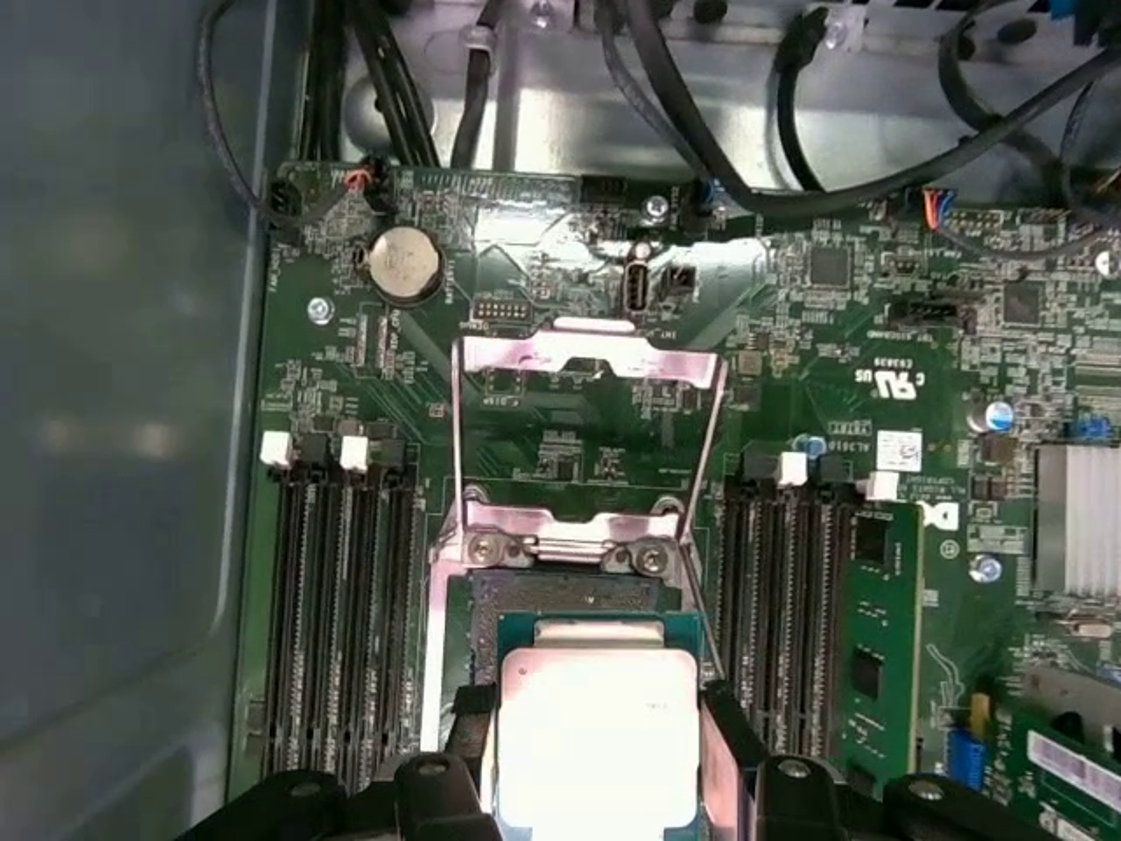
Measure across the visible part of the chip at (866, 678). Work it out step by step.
Physical size ~ 1.1 cm
Edges: (866, 652), (866, 696)
Size in pixels = 696 - 652 = 44 px
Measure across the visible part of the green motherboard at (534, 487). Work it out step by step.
Physical size ~ 22.5 cm
Edges: (252, 479), (1035, 503)
Size in pixels = sqrt((1035 - 252)**2 + (503 - 479)**2) = 783 px
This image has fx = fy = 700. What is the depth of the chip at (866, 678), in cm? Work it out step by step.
Depth = focal length * physical size / size in pixels = 700 * 1.1 / 44 = 17.5 cm
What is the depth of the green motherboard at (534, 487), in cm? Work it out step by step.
Depth = focal length * physical size / size in pixels = 700 * 22.5 / 783 = 20.1 cm
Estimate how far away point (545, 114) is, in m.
0.218
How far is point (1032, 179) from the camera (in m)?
0.216
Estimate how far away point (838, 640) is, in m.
0.190
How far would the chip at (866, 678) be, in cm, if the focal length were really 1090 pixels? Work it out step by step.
Depth = focal length * physical size / size in pixels = 1090 * 1.1 / 44 = 27.2 cm
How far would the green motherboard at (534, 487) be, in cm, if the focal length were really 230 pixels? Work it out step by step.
Depth = focal length * physical size / size in pixels = 230 * 22.5 / 783 = 6.6 cm
